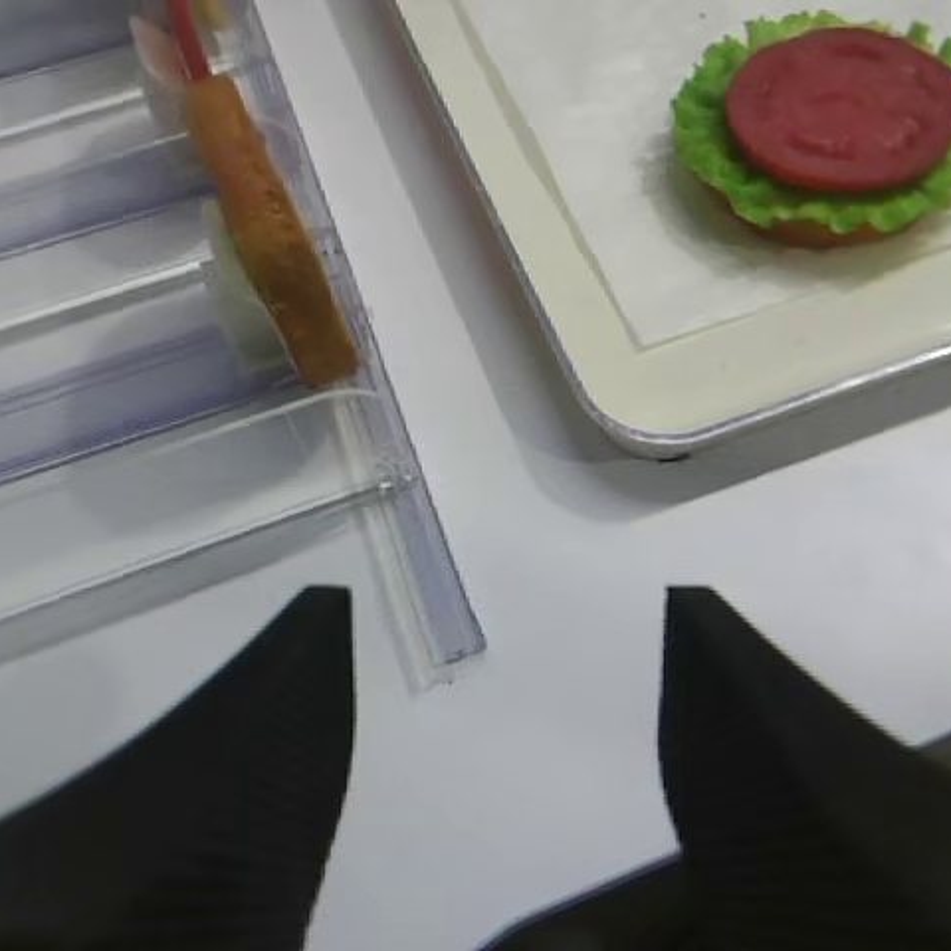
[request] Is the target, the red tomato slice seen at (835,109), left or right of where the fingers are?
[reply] right
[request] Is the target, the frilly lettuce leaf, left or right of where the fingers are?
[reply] right
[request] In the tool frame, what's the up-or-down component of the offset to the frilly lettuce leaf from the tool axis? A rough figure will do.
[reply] 0.02 m up
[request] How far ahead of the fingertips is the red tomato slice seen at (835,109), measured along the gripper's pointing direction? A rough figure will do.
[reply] 0.27 m
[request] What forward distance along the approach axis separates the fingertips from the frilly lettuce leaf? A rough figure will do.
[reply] 0.25 m
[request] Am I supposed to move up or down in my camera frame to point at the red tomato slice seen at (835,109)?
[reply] up
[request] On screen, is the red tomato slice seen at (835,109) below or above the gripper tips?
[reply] above
